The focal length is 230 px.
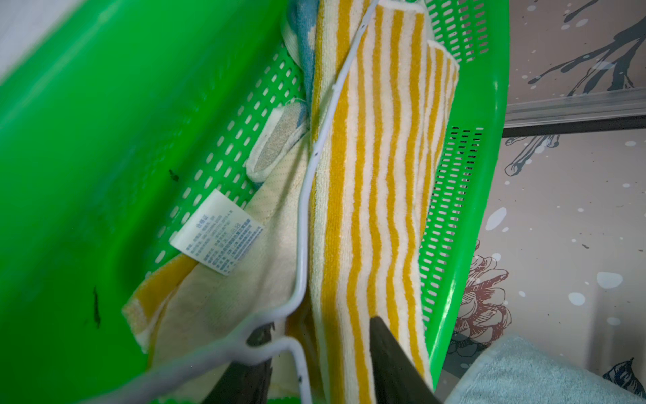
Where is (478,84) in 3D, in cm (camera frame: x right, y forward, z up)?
(17.8, 25.6, 12.1)

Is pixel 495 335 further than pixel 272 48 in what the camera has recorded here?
Yes

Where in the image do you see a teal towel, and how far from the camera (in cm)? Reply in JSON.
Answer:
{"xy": [302, 38], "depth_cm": 14.6}

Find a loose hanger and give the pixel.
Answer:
(304, 209)

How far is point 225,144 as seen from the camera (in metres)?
0.143

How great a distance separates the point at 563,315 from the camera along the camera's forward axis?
0.457 metres

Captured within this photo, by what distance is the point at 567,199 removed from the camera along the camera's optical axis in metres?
0.507

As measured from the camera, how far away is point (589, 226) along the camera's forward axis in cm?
47.3

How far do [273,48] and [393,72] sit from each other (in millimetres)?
85

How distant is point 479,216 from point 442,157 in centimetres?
7.2

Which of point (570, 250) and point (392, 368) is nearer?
point (392, 368)

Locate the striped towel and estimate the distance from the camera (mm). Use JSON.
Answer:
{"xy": [366, 174], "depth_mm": 145}

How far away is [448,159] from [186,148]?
0.257 meters

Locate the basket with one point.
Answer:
(87,140)

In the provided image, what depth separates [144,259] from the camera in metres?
0.122

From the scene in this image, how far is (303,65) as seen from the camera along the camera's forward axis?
0.156 meters

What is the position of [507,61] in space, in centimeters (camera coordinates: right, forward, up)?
(19.8, 24.0, 13.6)

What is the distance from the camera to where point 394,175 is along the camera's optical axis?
6.28 inches

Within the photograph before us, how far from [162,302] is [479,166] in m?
0.290

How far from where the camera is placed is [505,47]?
0.232m

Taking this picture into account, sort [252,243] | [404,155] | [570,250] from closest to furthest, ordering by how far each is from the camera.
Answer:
[252,243] → [404,155] → [570,250]
